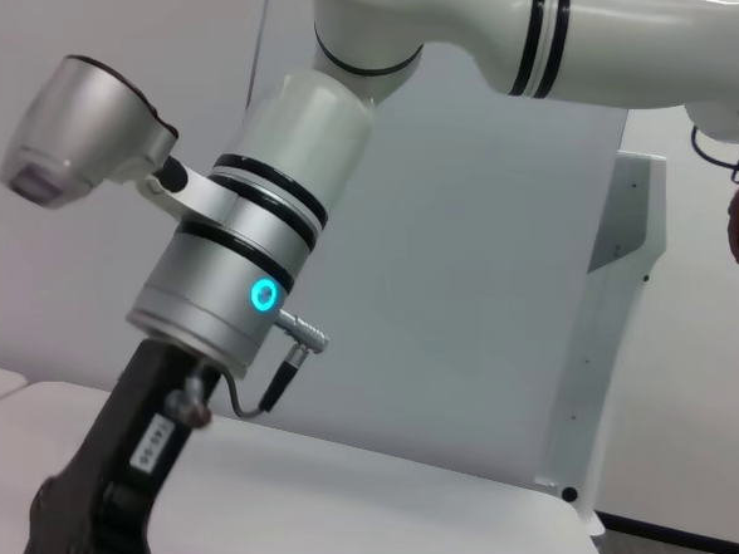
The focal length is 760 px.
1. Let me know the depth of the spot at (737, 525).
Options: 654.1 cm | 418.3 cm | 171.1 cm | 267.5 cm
267.5 cm
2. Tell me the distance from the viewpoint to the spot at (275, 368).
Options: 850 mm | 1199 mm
850 mm
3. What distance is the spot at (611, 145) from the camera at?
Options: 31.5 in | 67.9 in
31.5 in
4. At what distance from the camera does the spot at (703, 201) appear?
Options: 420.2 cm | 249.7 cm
249.7 cm
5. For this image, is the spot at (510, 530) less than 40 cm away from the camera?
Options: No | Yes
No
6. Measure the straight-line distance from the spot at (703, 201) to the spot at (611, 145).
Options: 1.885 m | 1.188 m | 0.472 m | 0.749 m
1.885 m
